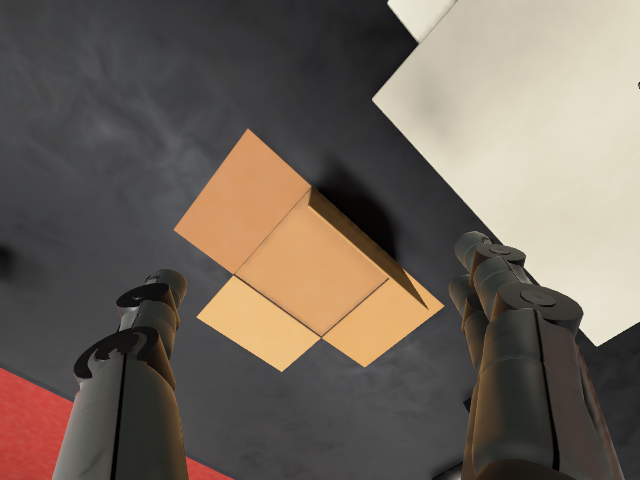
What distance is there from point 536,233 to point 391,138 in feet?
0.759

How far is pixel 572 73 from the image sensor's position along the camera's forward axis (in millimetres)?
268

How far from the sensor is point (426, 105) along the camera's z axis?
0.279 metres

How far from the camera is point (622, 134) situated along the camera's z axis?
29.0cm

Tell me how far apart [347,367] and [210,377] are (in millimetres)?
240

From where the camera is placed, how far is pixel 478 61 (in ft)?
0.867

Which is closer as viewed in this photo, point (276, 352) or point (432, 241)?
point (432, 241)

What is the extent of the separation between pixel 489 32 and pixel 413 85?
8.4 centimetres

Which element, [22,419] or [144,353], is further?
[22,419]

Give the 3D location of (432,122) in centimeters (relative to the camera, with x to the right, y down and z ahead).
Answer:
(12.7, -13.2, 28.6)

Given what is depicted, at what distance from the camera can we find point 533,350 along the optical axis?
0.050 m

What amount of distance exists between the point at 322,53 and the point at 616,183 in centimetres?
38.4

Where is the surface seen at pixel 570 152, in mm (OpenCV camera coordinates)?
(293, -102, 297)

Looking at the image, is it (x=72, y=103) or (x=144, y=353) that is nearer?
(x=144, y=353)

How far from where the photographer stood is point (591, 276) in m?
0.357

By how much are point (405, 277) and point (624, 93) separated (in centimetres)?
30.6

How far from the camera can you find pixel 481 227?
34.3 centimetres

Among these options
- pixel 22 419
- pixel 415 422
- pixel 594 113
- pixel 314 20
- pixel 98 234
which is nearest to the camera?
pixel 314 20

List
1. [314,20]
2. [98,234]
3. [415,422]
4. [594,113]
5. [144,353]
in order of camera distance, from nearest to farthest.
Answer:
[144,353], [314,20], [594,113], [98,234], [415,422]

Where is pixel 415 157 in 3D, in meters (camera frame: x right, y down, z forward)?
(0.117, -0.101, 0.310)

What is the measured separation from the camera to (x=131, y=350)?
0.071 metres

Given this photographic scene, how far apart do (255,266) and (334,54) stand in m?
0.274

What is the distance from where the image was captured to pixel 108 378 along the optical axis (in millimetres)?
62
